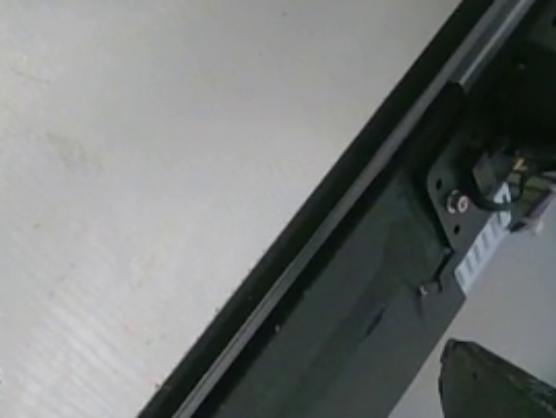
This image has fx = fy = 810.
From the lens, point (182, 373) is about 37.0 cm away.
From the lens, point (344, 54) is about 40.1 cm away.
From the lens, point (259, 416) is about 41.1 cm away.
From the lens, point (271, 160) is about 37.9 cm away.
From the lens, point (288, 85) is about 37.6 cm away.
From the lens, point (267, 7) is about 35.6 cm away.
